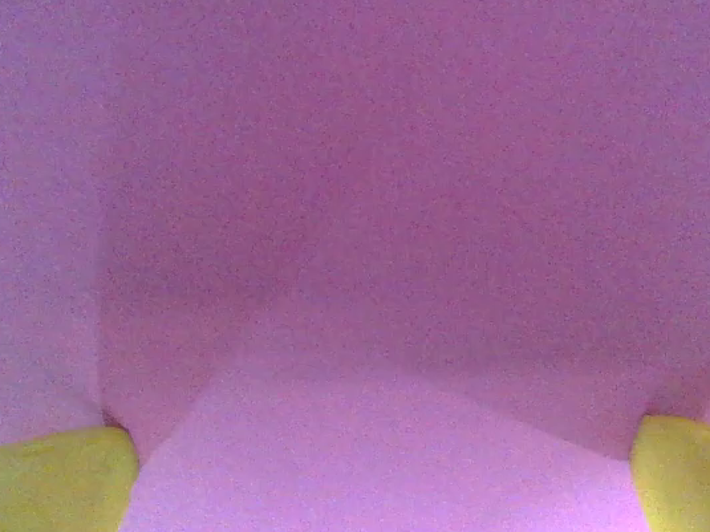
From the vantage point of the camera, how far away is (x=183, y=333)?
8.0cm

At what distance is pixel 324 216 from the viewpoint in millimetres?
69

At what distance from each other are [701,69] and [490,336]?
0.044m

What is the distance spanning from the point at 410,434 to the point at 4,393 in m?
0.067

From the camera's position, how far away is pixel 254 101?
6.2 centimetres

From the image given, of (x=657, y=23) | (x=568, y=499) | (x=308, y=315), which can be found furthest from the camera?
(x=568, y=499)

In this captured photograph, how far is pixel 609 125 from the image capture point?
0.206 ft

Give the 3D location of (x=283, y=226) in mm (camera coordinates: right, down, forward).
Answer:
(-10, -5, 70)

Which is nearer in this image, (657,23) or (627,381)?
(657,23)

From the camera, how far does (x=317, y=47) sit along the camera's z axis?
5.9 cm

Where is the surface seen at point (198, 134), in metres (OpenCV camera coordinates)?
(-0.019, -0.016, 0.064)

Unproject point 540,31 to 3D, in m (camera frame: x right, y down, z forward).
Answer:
(0.021, -0.027, 0.057)

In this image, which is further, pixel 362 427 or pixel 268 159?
pixel 362 427

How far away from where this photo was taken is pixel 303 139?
2.53 inches

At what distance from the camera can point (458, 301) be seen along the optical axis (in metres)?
0.076

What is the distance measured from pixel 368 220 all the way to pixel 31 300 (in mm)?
51

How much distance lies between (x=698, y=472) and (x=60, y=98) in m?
0.100

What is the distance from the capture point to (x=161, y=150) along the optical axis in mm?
65

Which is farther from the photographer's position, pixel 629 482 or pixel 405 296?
pixel 629 482

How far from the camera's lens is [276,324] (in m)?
0.079

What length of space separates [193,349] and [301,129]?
39 millimetres

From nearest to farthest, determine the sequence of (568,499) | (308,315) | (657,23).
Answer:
(657,23) → (308,315) → (568,499)
